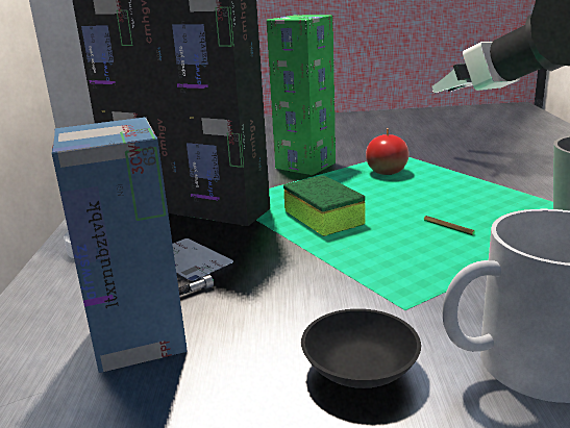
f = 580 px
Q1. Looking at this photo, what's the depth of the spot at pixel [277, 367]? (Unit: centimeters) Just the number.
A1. 43.6

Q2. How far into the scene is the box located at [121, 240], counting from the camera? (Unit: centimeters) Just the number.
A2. 40.7

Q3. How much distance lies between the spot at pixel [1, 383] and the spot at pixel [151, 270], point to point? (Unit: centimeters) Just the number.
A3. 14.5

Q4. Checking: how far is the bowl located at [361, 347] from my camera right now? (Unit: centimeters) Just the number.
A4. 44.7

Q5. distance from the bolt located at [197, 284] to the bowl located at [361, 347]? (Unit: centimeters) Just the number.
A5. 17.3

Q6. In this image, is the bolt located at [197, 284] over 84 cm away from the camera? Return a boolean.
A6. false

